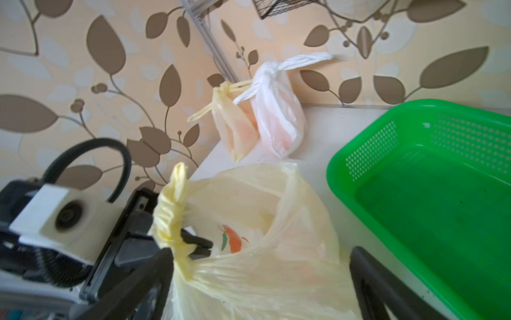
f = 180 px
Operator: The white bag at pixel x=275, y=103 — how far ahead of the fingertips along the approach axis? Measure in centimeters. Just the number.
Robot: 44.6
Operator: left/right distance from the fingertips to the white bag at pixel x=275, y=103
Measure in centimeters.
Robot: right: 4.1
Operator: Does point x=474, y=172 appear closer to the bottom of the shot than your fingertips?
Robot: no
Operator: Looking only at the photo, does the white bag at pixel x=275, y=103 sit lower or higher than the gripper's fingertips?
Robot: higher
